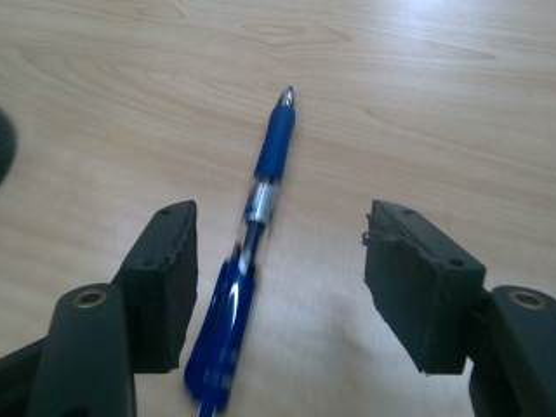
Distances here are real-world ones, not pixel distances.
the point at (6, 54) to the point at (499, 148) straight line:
26.7 cm.
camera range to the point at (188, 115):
18.3 cm.
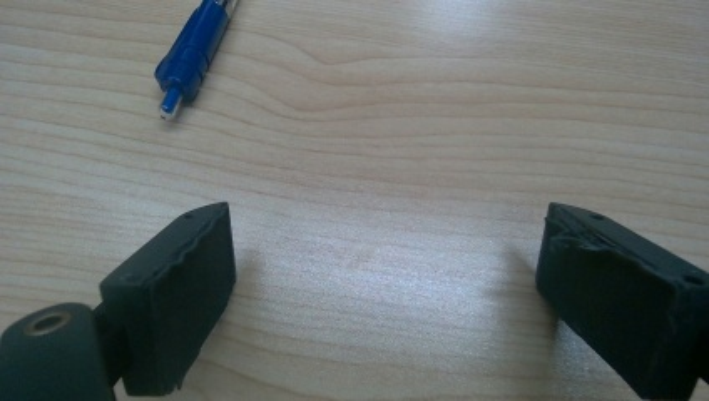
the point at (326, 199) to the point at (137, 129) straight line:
7.3 cm.
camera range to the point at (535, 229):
11.0 cm.
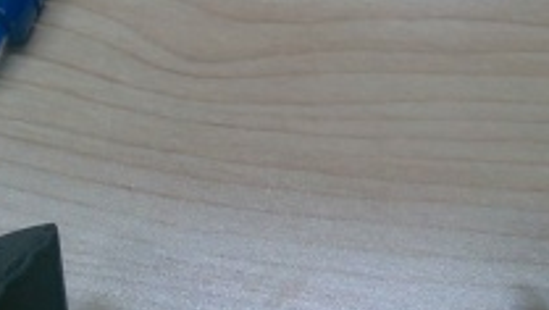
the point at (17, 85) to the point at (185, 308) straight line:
6.6 cm.
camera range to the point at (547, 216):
11.3 cm.
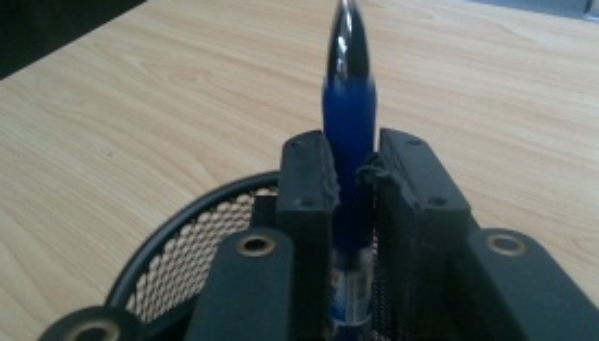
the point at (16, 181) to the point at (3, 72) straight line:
89.3 cm.
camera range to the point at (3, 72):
104.0 cm.
